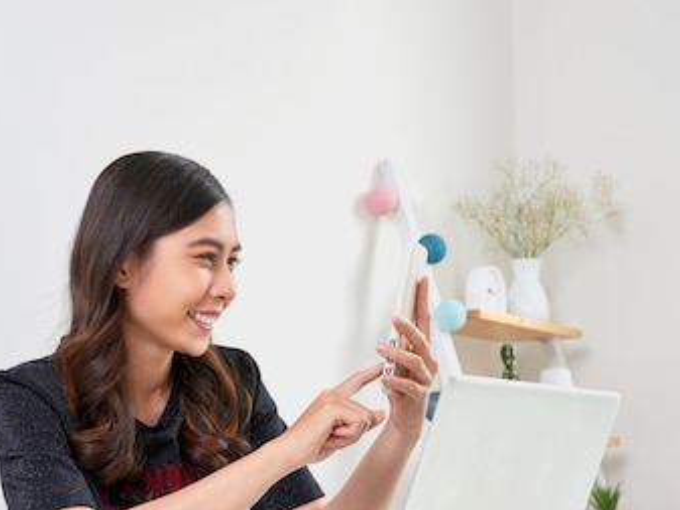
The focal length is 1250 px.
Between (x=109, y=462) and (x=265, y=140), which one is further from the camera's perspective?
(x=265, y=140)

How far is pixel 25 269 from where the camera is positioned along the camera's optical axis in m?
2.12

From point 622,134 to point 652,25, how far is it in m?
0.30

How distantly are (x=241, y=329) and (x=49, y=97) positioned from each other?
634 millimetres

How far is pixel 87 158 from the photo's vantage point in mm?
2263

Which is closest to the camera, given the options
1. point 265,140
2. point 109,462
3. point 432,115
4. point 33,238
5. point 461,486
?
point 461,486

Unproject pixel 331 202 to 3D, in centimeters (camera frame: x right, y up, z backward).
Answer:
(-2, 12, -284)

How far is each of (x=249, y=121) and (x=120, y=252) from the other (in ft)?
3.50

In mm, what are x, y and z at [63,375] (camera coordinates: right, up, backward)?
(-339, -149, -1521)

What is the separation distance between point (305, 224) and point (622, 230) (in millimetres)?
1020

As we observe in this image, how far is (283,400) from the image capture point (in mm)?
2627

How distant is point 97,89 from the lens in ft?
7.59

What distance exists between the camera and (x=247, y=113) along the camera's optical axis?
2.64m

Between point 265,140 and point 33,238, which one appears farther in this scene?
point 265,140

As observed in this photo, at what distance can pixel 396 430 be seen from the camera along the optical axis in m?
1.53

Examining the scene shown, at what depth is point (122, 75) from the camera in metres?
2.37

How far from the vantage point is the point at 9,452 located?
54.3 inches

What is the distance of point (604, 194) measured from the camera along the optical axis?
11.1ft

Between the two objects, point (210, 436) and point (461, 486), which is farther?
point (210, 436)

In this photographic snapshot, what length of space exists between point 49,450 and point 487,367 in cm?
211

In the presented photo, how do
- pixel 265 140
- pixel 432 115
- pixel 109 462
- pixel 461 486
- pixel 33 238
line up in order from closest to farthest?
pixel 461 486, pixel 109 462, pixel 33 238, pixel 265 140, pixel 432 115

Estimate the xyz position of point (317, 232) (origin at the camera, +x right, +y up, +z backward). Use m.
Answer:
(-0.05, 0.05, -2.79)

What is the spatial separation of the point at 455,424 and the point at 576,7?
8.88 feet
